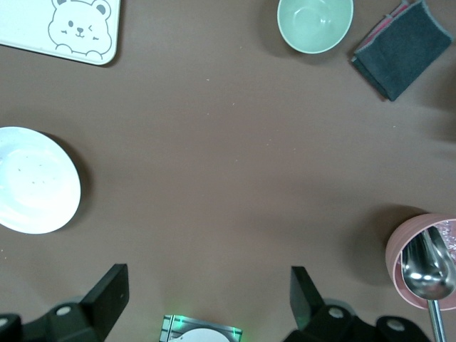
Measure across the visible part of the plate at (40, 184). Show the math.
True size ≈ 21.1 cm
Edges: (40, 133), (40, 233)
Apparent size = 233 - 133 = 100 px
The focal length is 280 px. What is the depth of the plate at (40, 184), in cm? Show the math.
Depth = focal length * true size / apparent size = 280 * 21.1 / 100 = 59.1 cm
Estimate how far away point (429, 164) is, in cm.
55.5
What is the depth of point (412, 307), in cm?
64.7
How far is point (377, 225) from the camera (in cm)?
59.3
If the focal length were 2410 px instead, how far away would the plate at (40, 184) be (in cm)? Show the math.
Depth = focal length * true size / apparent size = 2410 * 21.1 / 100 = 508.5 cm
